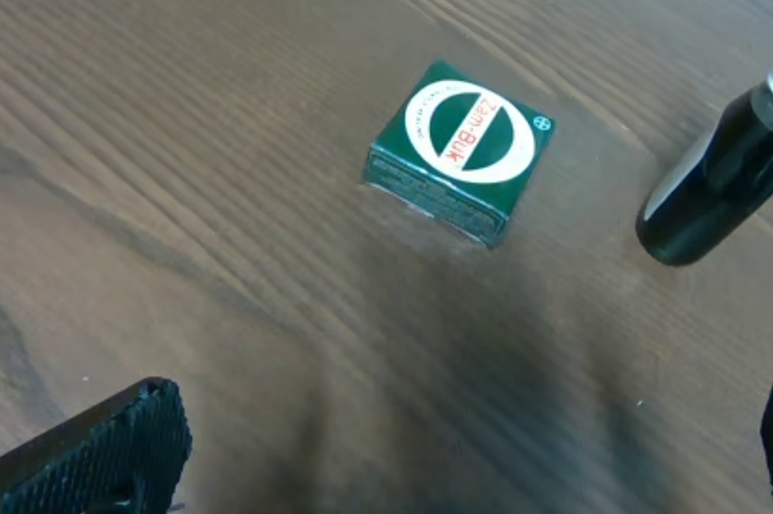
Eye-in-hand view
**With the small green box at (x=462, y=142) as reference, answer right or left: where is the dark bottle in the image?**
right

**For grasp planning: is the width of the small green box at (x=462, y=142) less than 2 cm? True or false?**
false

